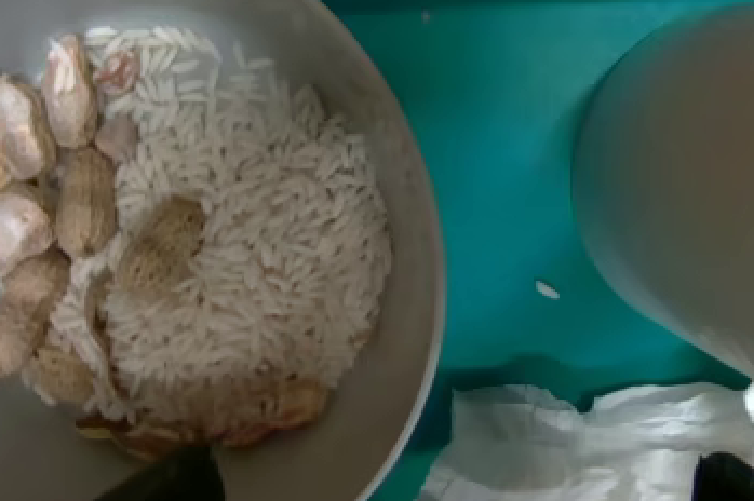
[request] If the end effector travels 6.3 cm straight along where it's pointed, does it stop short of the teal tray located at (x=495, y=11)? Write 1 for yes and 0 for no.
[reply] 1
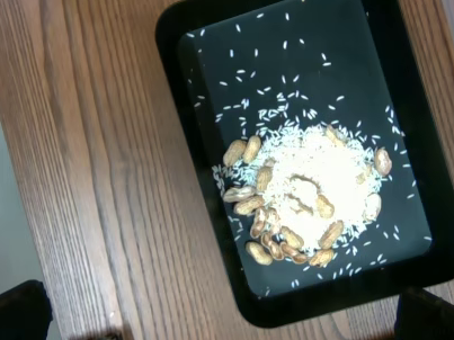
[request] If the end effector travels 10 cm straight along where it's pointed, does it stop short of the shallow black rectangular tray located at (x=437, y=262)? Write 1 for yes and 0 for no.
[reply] 1
